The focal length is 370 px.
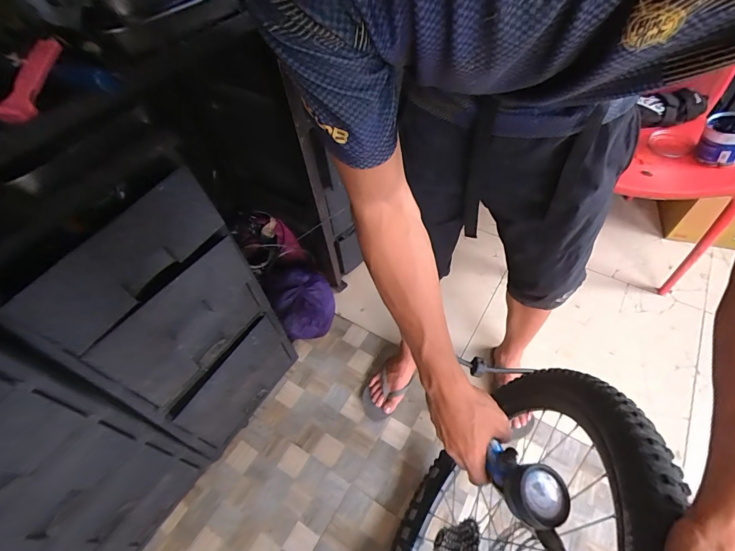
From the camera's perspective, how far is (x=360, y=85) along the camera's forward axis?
11.46 inches

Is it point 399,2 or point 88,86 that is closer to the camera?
point 399,2

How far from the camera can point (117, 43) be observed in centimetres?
55.8

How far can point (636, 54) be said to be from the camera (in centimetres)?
23.0

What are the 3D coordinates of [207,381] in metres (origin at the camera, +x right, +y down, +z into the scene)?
(-0.365, 0.242, 0.854)

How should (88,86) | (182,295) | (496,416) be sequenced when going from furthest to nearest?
(182,295)
(88,86)
(496,416)

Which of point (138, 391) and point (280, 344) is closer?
point (138, 391)

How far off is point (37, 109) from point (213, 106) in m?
0.647

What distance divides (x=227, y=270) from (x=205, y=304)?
0.077 metres

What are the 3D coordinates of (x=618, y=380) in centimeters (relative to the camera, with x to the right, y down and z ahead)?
(74.1, 30.8, 106.4)

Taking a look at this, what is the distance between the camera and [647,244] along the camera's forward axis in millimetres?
1333

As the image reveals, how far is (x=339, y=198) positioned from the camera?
1.090m

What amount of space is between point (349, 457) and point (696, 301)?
1208mm

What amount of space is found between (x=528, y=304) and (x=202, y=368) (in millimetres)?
750

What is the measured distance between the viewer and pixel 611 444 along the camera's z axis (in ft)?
1.456

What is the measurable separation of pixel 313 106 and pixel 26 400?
0.608 meters

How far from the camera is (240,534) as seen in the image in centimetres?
91.3

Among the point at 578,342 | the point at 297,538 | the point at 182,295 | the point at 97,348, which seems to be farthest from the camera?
the point at 578,342

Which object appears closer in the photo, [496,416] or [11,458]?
[496,416]

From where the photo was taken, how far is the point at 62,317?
0.500 m

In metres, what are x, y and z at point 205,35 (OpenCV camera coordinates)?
(-0.260, -0.386, 0.605)

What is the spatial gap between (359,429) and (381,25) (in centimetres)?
99.4

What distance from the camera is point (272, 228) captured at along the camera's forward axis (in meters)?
1.330
